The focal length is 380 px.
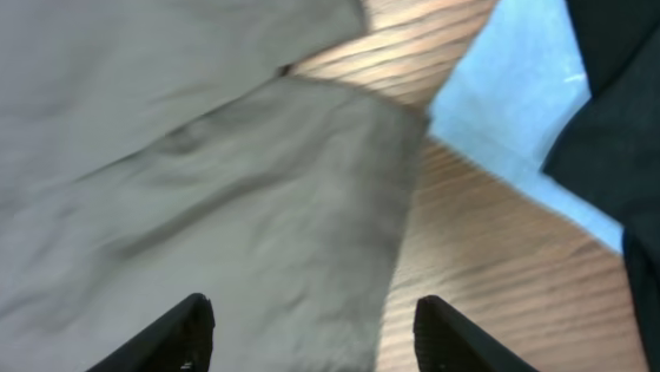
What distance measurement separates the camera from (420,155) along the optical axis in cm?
23.4

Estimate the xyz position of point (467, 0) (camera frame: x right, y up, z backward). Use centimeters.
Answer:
(7.4, 10.0, -20.5)

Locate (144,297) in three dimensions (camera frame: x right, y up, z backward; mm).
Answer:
(-154, -92, -311)

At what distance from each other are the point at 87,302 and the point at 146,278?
7.3 cm

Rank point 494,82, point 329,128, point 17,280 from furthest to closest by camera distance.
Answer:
point 17,280 > point 329,128 > point 494,82

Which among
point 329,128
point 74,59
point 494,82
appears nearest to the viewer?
point 494,82

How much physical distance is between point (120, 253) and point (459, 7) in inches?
11.78

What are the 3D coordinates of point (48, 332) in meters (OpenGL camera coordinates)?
(-0.264, -0.137, -0.347)

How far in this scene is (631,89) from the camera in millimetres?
194

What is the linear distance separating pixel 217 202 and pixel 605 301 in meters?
0.254

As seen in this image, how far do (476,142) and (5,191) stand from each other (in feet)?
1.223

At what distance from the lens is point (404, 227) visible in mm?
249

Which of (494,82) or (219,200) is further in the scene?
(219,200)

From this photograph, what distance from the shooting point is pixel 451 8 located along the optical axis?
208mm

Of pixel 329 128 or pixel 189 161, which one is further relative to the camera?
pixel 189 161

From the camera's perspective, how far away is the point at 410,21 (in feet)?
0.701

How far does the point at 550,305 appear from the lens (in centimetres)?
24.4

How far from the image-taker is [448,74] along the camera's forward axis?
21.8 centimetres

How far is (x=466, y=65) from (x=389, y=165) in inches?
2.82

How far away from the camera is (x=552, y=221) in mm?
229

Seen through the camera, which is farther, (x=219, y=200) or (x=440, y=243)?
(x=219, y=200)

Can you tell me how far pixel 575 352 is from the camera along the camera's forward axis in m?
0.250

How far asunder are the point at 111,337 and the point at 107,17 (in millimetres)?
266
